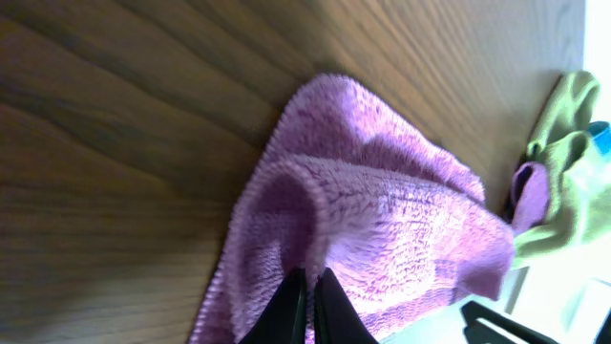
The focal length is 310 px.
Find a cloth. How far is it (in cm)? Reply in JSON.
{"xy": [576, 225], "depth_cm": 39.3}
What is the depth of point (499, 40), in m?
0.237
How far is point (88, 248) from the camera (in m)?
0.077
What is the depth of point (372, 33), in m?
0.129
